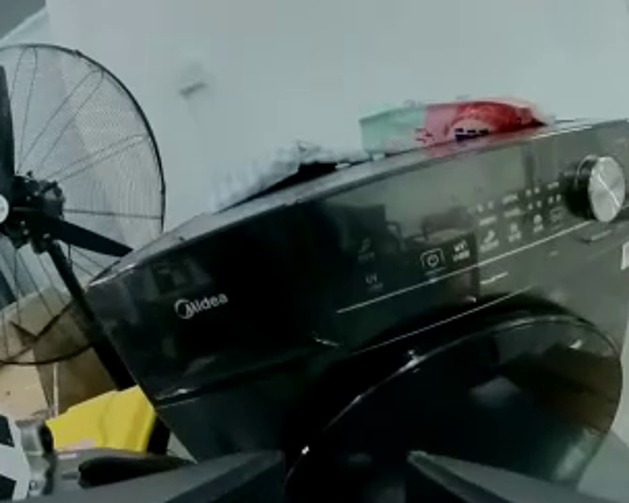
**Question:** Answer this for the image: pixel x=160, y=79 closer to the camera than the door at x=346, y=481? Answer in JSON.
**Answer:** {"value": false}

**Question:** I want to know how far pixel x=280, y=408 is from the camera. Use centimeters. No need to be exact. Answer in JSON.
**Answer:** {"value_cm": 27}

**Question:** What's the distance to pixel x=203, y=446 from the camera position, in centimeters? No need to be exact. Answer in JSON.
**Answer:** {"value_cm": 28}

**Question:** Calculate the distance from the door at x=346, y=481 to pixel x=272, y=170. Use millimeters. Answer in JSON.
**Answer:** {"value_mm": 403}

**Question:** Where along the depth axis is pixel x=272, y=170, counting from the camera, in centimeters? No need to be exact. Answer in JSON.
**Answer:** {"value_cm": 45}

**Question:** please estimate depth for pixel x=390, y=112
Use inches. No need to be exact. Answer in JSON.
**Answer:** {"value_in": 16}

